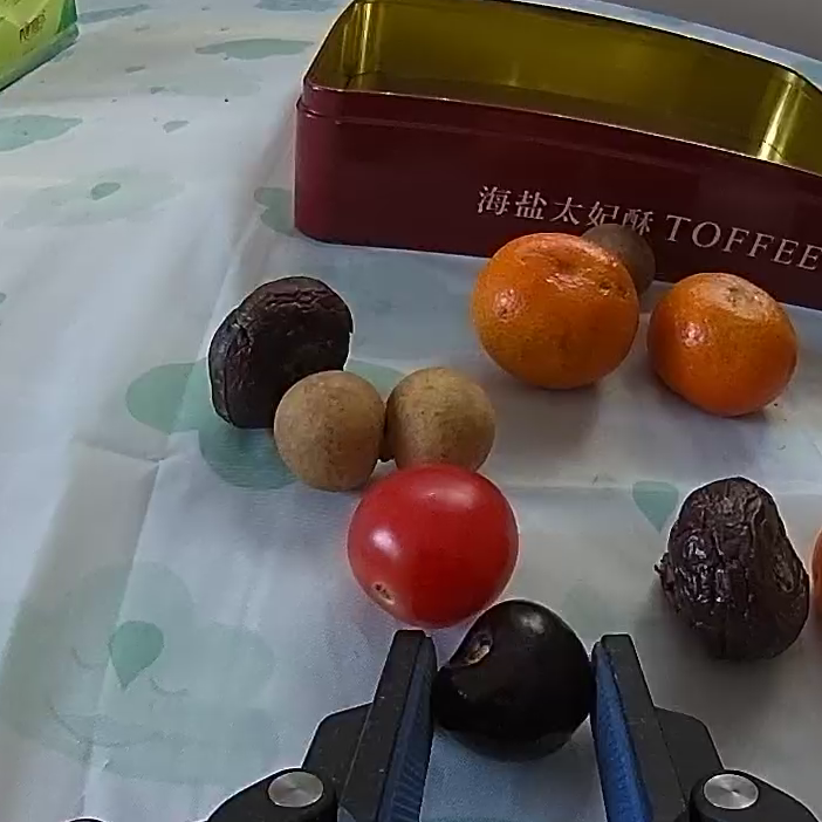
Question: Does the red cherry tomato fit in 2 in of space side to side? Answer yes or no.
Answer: yes

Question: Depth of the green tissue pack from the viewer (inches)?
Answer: approx. 10.3 in

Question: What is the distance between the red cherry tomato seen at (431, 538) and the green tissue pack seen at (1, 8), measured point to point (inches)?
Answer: approx. 15.9 in

